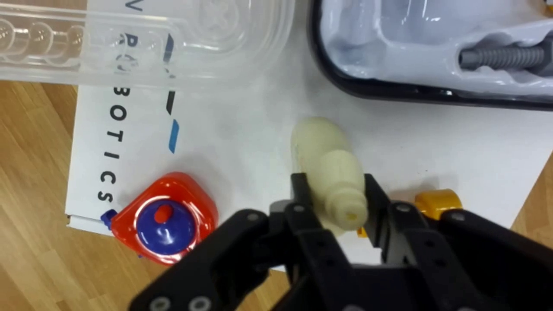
1. Between the gray screw at [509, 56] and the bottle at [326, 164], which would max() with key set to pixel x return, the bottle at [326, 164] or the gray screw at [509, 56]?
the gray screw
2. If a robot wrongly reported which side of the bottle at [326, 164] the gray screw at [509, 56] is on, what did it report, left or right?
left
3. Which side edge of the image, left or right, would the case at [414, 65] reach first if pushed sideways along the shortest route out?
right
4. Which half of the photo could be discarded by mistake without losing the part of the case at [414, 65], left or right?
left
